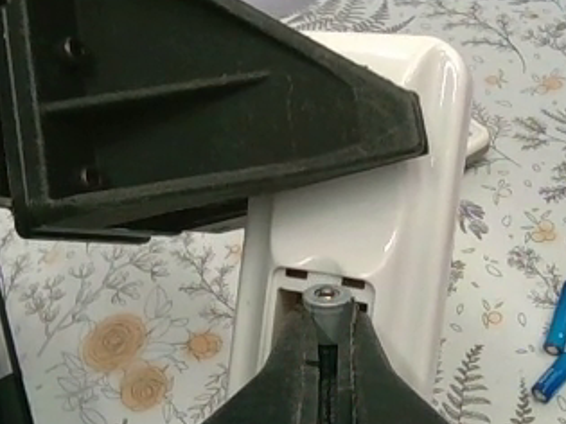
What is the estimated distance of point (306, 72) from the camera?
0.149 metres

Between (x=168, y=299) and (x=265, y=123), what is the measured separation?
0.971 feet

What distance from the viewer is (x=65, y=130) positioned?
0.518 ft

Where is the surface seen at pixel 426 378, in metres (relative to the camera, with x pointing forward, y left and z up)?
(0.149, -0.031, -0.036)

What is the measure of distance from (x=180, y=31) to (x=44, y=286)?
1.123 feet

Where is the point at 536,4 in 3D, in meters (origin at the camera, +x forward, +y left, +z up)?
(0.562, -0.205, 0.168)

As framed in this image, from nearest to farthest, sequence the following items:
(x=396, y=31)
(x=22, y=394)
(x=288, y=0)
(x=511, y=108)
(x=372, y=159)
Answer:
(x=372, y=159)
(x=22, y=394)
(x=511, y=108)
(x=396, y=31)
(x=288, y=0)

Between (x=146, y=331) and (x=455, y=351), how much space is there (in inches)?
7.02

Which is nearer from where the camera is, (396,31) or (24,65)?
(24,65)

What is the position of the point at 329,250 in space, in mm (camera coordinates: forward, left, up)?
(155, -10, -9)

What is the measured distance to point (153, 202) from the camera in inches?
5.94

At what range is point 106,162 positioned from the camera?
16.2 centimetres

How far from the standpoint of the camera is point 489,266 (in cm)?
39.0

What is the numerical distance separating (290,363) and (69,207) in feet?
0.214

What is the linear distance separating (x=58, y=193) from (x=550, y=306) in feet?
0.944

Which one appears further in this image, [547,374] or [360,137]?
[547,374]

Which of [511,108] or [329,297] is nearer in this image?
[329,297]

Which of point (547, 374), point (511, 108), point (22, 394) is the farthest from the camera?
point (511, 108)

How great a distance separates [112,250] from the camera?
473 millimetres

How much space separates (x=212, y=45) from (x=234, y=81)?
1.1cm

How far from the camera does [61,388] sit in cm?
40.2

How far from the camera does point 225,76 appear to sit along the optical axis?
0.153 m

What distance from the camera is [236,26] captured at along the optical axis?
0.156 m
